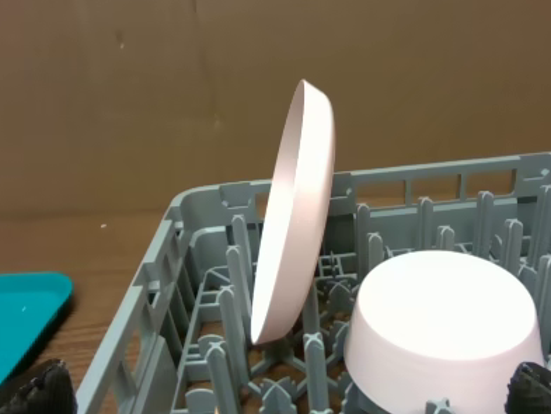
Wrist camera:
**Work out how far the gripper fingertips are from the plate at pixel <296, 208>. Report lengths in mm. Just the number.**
151

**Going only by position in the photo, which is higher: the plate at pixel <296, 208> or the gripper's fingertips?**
the plate at pixel <296, 208>

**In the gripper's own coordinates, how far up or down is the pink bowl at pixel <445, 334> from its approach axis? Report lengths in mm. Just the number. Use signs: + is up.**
-84

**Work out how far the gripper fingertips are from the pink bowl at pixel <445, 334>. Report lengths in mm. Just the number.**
169

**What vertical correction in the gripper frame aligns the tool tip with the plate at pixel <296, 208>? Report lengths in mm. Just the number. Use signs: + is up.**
-24

